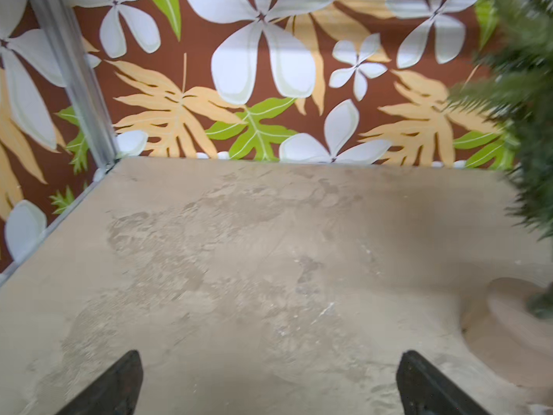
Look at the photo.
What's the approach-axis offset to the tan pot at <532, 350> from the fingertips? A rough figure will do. 77 millimeters along the approach axis.
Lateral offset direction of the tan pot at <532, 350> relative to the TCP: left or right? Right.
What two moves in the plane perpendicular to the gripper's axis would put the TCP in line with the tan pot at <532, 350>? Move the gripper 206 millimeters right and 91 millimeters down.
